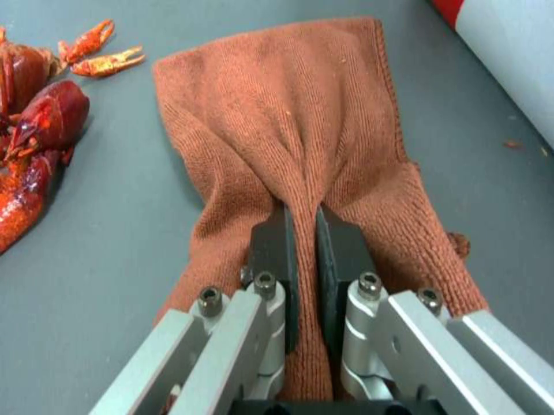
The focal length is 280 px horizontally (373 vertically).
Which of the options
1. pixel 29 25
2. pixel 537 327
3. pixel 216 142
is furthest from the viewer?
pixel 29 25

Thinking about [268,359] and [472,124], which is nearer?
[268,359]

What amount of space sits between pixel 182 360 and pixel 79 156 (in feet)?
0.491

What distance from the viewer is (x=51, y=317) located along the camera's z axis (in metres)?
0.125

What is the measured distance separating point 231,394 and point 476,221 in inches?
4.98

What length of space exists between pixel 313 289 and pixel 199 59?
0.141 meters

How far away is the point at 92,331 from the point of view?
0.396 ft

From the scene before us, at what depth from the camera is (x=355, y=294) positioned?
8.8cm

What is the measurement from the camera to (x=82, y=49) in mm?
227

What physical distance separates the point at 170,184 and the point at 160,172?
0.037 feet

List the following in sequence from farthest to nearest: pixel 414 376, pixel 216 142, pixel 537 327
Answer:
pixel 216 142
pixel 537 327
pixel 414 376

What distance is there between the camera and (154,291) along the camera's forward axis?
127mm

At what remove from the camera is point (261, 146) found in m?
0.139

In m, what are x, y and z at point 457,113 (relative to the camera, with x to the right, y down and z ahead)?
(0.107, -0.042, 0.165)

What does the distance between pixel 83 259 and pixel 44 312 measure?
22mm

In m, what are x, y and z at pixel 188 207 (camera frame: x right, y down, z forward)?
(-0.046, 0.000, 0.146)

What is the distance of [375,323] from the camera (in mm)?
83

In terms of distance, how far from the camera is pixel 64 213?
0.153 m

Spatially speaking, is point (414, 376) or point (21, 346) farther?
point (21, 346)

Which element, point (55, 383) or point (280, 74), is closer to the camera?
point (55, 383)

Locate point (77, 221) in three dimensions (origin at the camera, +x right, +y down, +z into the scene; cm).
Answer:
(-10.8, 0.5, 14.9)

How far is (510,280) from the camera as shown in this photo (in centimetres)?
11.7
